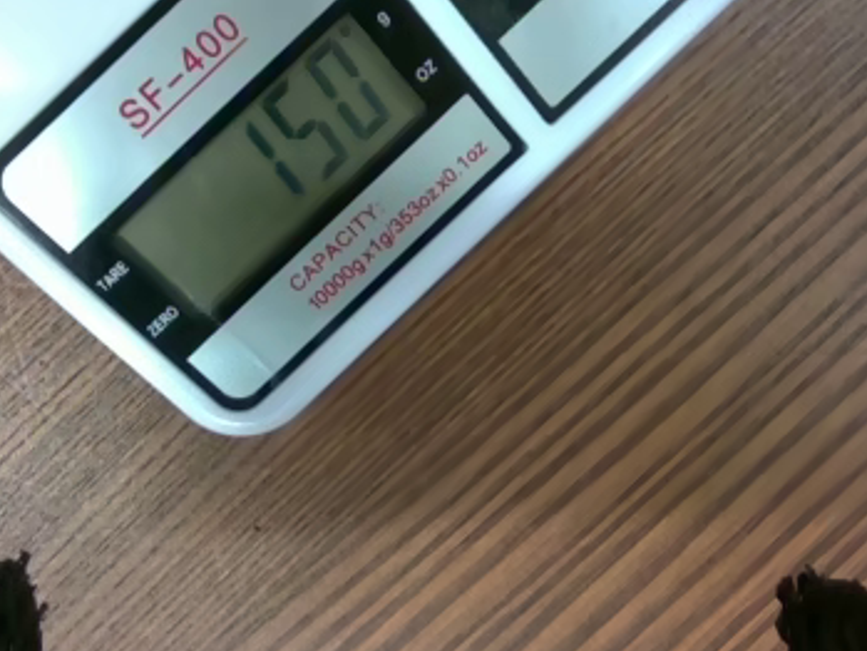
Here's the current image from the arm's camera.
**Question:** What's the left-right and up-down distance between where the gripper is pointing and the scale @ (234, 85)? (in centimeters)
**Answer:** left: 3.0, up: 5.1

**Question:** To center the gripper on the display @ (294, 150), go left or right?
**Answer:** left

**Question:** Project the fingertip-to-scale @ (234, 85) vector onto the approach axis: how long is it? (in centimeters) Number only.
**Answer:** 5.8

**Question:** Is the display @ (294, 150) beyond where the jaws end up after a 3 cm advance along their pointing direction?
**Answer:** yes

